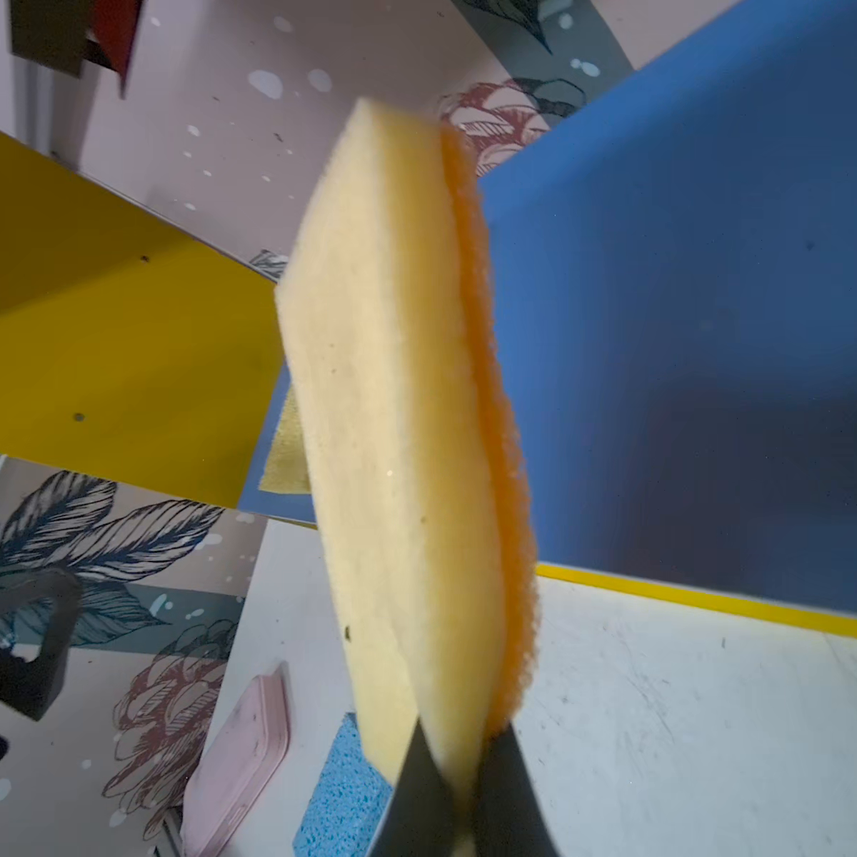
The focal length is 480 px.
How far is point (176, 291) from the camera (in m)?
0.406
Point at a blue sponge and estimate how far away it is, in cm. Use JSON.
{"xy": [348, 801], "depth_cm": 39.1}
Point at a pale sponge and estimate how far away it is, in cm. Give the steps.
Location: (382, 293)
Edge pixels: (356, 106), (465, 799)
Size in pixels = √((465 − 356)² + (799 − 106)²) = 702 px
True size ≈ 9.7 cm
Distance from the camera = focal length × true size ÷ size in pixels = 480 × 9.7 ÷ 702 = 6.6 cm
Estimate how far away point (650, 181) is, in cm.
17.8
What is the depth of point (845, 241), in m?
0.125
